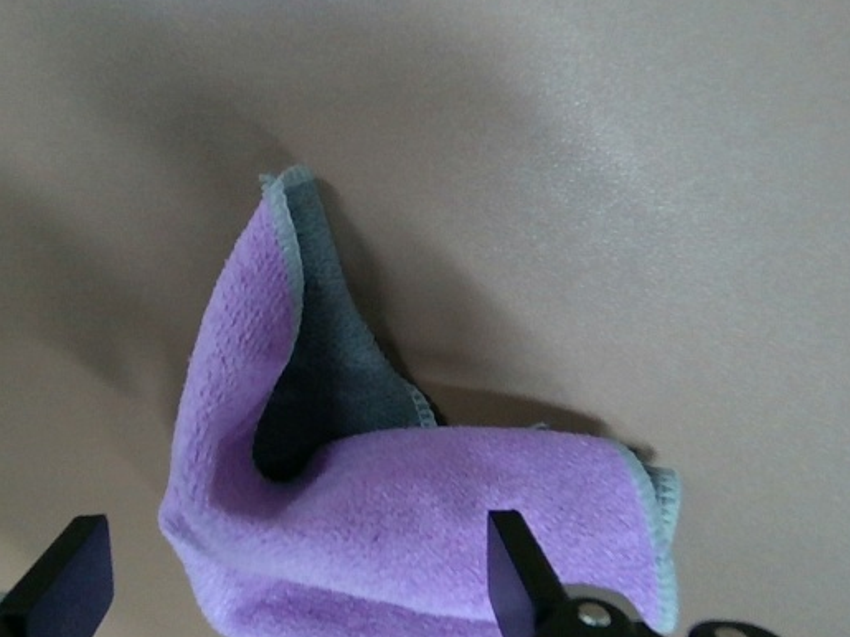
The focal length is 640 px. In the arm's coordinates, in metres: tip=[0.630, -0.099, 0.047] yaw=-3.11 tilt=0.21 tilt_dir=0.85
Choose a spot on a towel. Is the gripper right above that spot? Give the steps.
Towel: pixel (334, 558)
Where the gripper would land: (301, 520)
Error right in the image ≈ 0.011 m
Error up in the image ≈ 0.001 m
Image right, in the arm's axes = (cos(yaw), sin(yaw)) = (cos(-3.11), sin(-3.11)) = (-1.000, -0.032)
Image up, in the arm's axes = (-sin(yaw), cos(yaw)) = (0.032, -1.000)
Move = error right × image right + error up × image up = 0.011 × (-1.000, -0.032) + 0.001 × (0.032, -1.000) = (-0.011, -0.001) m
Goal = tip + move = (0.630, -0.099) + (-0.011, -0.001) = (0.619, -0.100) m
Length of the move = √((-0.011)² + (-0.001)²) = 0.011 m
Lined up (within 0.02 m)? 0.011 < 0.02, so yes
